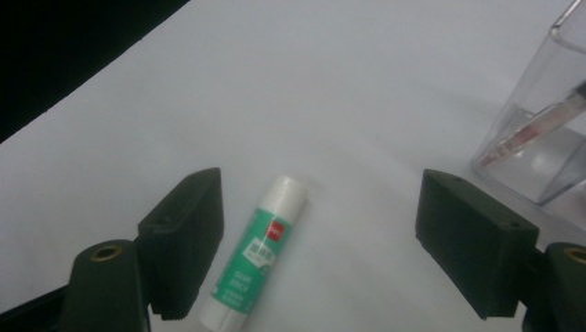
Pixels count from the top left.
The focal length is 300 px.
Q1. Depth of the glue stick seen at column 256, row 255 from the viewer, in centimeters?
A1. Close to 17.3 cm.

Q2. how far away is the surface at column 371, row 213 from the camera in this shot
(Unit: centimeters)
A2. The camera is 19.1 cm from the surface at column 371, row 213.

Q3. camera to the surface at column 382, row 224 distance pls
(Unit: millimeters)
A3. Maybe 187 mm.

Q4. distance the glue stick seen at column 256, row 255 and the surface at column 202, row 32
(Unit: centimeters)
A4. Somewhere around 25.0 cm.

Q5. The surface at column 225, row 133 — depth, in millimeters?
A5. About 247 mm from the camera.

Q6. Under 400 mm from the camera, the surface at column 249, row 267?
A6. Yes

